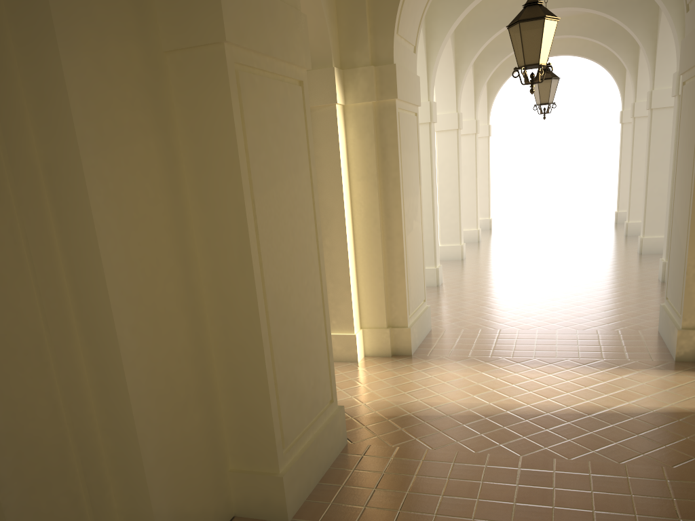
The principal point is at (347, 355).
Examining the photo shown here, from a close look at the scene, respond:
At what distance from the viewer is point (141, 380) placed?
3861 millimetres

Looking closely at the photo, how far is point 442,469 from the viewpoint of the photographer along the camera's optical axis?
18.1 feet

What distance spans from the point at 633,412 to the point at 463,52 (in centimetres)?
1264

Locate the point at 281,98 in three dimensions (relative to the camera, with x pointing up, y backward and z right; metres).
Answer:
(2.02, -4.69, -0.52)

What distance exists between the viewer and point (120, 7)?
361cm

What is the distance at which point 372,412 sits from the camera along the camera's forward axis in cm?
695

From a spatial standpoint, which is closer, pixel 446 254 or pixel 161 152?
pixel 161 152

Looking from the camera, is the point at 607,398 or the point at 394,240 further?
the point at 394,240

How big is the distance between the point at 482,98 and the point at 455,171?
7906 mm

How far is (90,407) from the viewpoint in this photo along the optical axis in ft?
12.6

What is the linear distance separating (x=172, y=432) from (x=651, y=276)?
1192 centimetres

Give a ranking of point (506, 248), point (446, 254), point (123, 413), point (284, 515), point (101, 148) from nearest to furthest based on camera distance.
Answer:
1. point (101, 148)
2. point (123, 413)
3. point (284, 515)
4. point (446, 254)
5. point (506, 248)

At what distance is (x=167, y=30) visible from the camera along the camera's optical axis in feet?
12.9

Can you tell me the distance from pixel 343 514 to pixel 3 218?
3.24 m

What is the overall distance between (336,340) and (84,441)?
5.26 meters

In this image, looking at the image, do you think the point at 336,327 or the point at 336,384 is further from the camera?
the point at 336,327

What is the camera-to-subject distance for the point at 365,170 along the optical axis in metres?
8.23

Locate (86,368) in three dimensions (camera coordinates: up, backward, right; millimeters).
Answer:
(-81, -3797, -1667)

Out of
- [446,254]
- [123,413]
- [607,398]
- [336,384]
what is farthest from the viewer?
[446,254]

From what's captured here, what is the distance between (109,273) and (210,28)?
1733 mm

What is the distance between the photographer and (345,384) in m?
7.94

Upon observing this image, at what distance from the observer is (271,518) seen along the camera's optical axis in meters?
4.92

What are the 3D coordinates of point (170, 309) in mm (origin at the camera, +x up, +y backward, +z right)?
(322, -4137, -1231)
